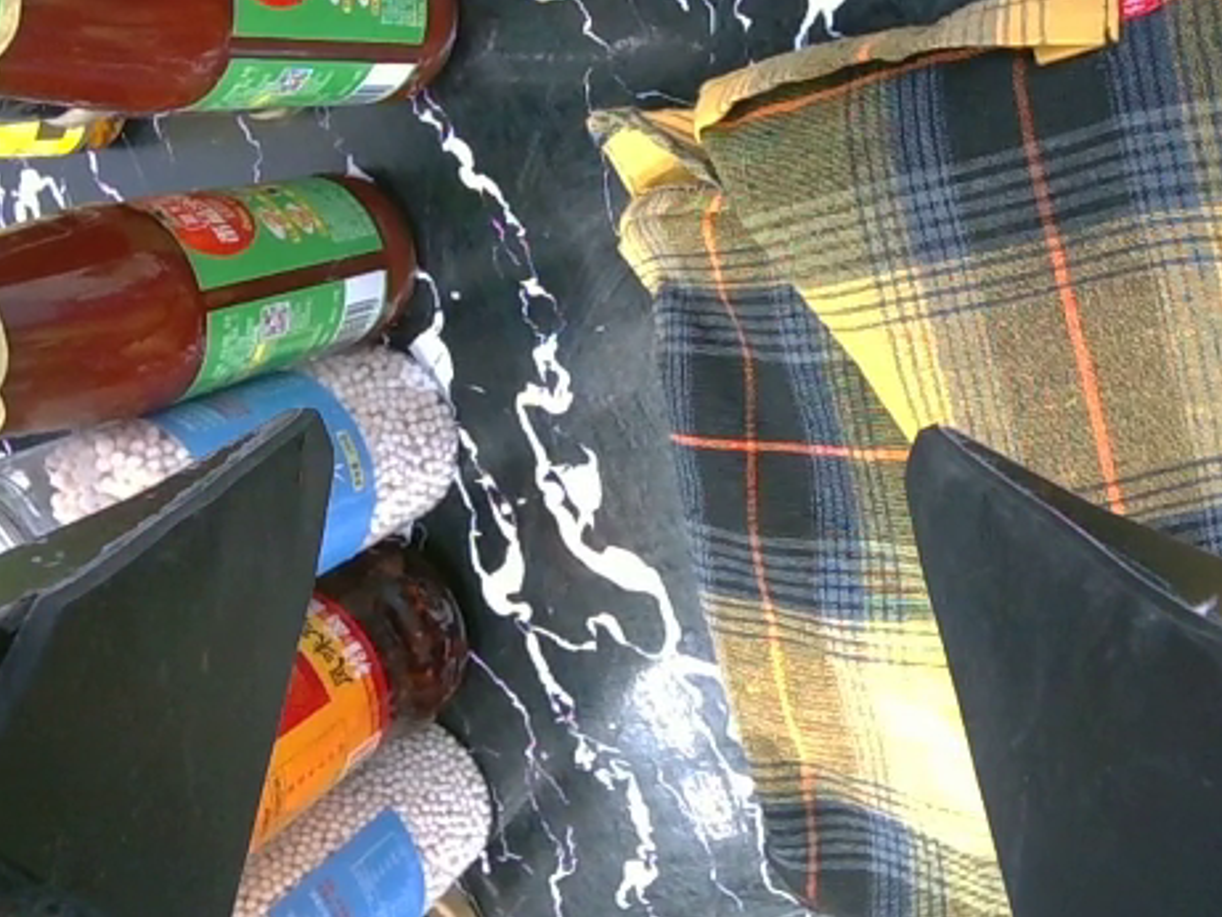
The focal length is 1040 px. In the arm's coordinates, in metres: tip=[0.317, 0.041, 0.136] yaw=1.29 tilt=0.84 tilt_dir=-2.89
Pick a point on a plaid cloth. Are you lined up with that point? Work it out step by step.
Plaid cloth: pixel (1119, 223)
Spot straight below the gripper: (825, 332)
Offset right in the picture ≈ 0.060 m
Offset up in the picture ≈ 0.028 m
Picture right, in the arm's axes = (cos(yaw), sin(yaw)) = (cos(1.29), sin(1.29)) = (0.277, 0.961)
Picture up, in the arm's axes = (-sin(yaw), cos(yaw)) = (-0.961, 0.277)
Move = offset right * picture right + offset up * picture up = 0.060 * (0.277, 0.961) + 0.028 * (-0.961, 0.277) = (-0.010, 0.065) m
Target = tip + move = (0.317, 0.041) + (-0.010, 0.065) = (0.307, 0.106) m
Length of the move = sqrt((-0.010)^2 + 0.065^2) = 0.066 m
Lined up (within 0.02 m)? 0.066 >= 0.02, so no
